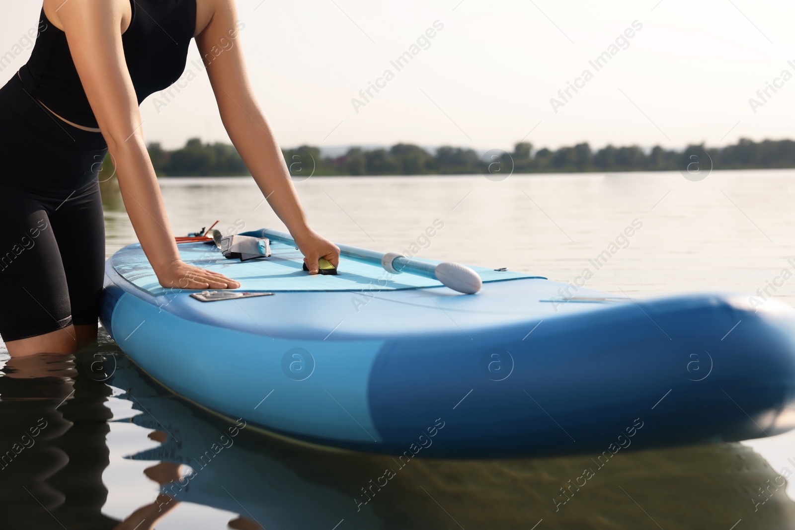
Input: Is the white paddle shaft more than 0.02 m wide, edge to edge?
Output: Yes.
